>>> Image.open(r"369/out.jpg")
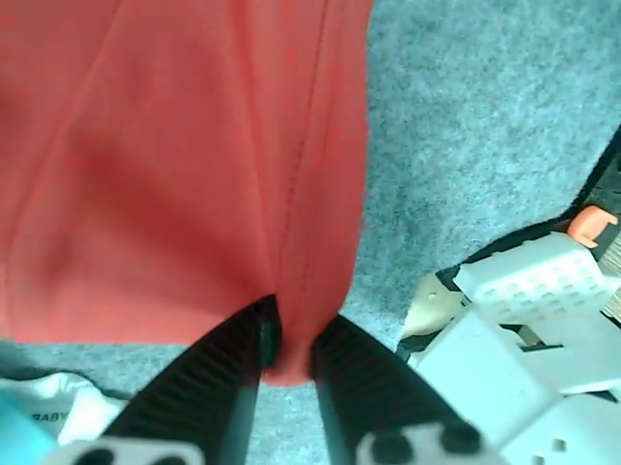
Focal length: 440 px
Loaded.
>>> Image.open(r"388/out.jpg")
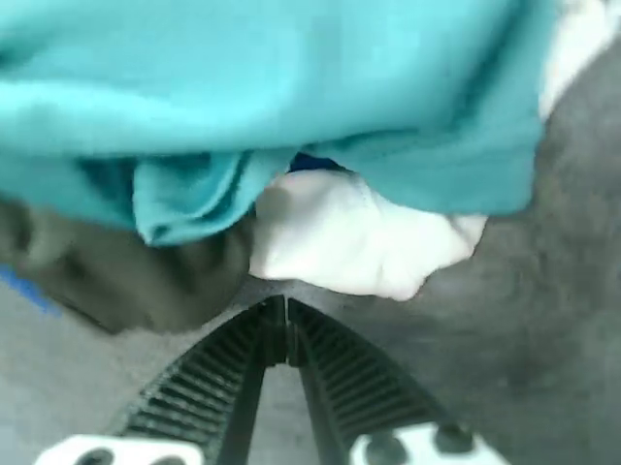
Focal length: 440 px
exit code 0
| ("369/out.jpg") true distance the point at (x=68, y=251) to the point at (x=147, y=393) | 6.7 cm. |
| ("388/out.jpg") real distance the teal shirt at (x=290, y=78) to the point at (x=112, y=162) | 5.3 cm. |
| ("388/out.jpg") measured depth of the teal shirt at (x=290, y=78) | 8.1 cm. |
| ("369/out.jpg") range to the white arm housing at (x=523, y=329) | 21.1 cm. |
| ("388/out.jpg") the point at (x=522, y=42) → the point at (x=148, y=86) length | 9.8 cm. |
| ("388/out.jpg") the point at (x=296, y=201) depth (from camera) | 15.3 cm. |
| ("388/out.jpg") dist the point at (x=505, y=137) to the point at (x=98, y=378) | 15.9 cm. |
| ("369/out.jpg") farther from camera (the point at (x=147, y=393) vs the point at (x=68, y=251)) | The point at (x=68, y=251). |
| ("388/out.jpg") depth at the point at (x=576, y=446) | 13.7 cm. |
